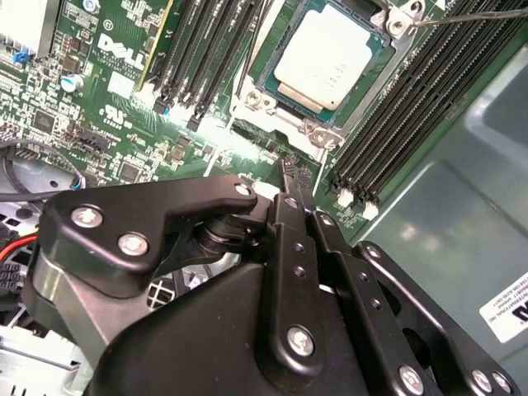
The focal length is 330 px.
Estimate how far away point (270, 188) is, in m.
0.146
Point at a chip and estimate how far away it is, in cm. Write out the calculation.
Location: (43, 121)
Edges: (34, 117), (52, 126)
Size in the image = √((52 - 34)² + (126 - 117)²) = 20 px
True size ≈ 1.2 cm
Distance from the camera = focal length · true size / size in the image = 330 · 1.2 / 20 = 19.8 cm
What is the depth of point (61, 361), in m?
0.197
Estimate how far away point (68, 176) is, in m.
0.235
